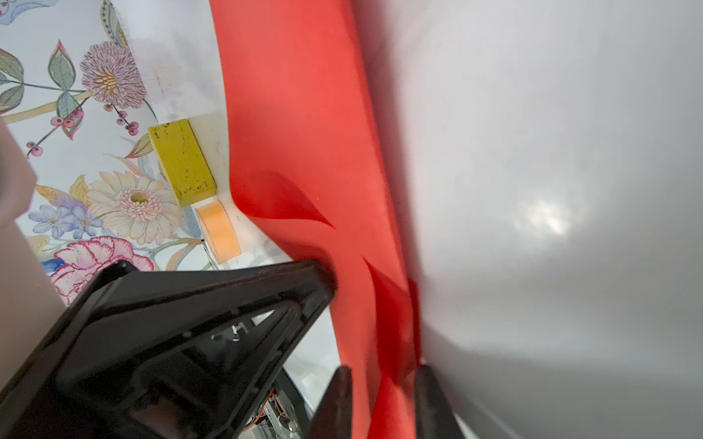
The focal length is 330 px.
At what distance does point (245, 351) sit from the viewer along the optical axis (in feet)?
0.48

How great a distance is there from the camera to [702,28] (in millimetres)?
27

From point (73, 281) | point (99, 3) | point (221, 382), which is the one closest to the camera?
point (221, 382)

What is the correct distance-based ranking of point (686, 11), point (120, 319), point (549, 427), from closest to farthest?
point (686, 11) < point (549, 427) < point (120, 319)

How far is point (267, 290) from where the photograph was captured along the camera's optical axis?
120mm

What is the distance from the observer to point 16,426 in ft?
0.32

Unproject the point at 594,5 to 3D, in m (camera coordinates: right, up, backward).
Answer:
(0.027, 0.022, -0.033)

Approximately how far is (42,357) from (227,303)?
0.06 metres

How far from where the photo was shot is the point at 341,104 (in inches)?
2.77

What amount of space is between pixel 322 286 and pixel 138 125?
1.865ft

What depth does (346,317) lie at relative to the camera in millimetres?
125

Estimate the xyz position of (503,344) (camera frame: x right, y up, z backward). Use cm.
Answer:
(3.1, -2.4, -6.7)

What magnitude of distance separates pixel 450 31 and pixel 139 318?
125 millimetres

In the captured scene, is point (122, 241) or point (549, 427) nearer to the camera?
point (549, 427)

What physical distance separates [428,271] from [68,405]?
0.370 ft

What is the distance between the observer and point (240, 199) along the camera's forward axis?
14.5 cm

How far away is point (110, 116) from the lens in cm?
53.6

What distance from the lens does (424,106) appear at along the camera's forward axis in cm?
5.8

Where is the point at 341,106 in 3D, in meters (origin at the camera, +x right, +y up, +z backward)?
(-0.002, 0.023, -0.071)

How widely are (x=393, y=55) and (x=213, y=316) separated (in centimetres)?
9.8

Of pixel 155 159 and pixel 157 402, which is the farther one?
pixel 155 159

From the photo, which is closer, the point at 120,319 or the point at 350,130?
the point at 350,130

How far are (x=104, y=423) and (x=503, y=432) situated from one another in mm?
119
